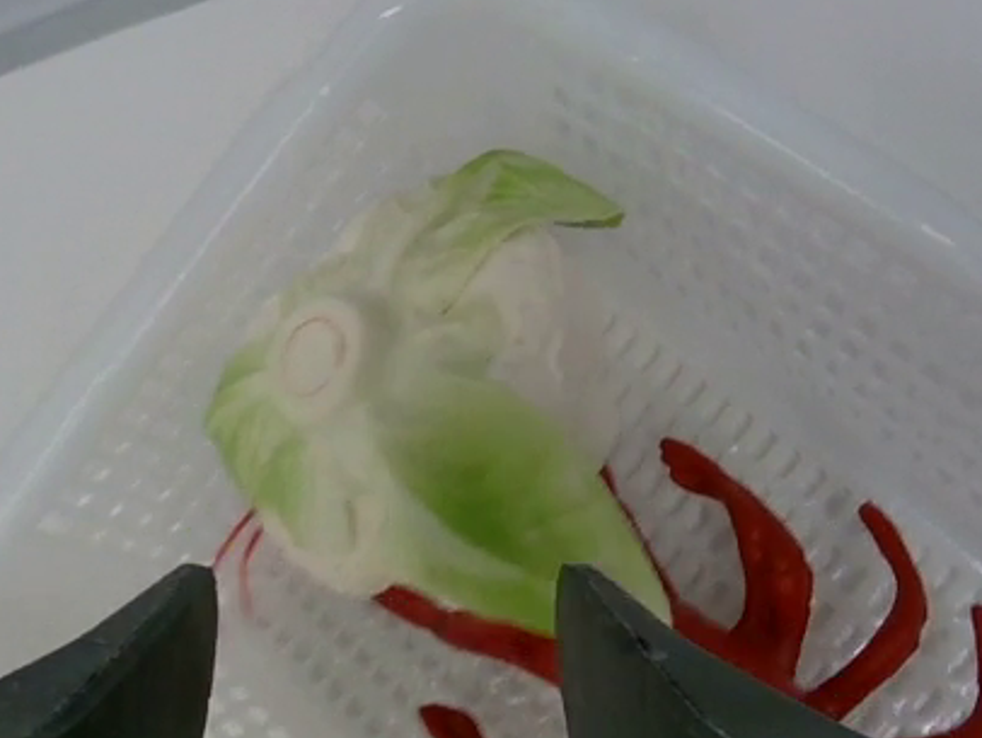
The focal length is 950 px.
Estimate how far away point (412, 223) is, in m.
0.237
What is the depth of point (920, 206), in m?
0.209
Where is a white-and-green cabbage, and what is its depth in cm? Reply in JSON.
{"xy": [405, 422], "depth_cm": 21.7}
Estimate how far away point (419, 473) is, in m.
0.212
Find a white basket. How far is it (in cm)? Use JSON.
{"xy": [821, 325], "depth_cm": 26.1}
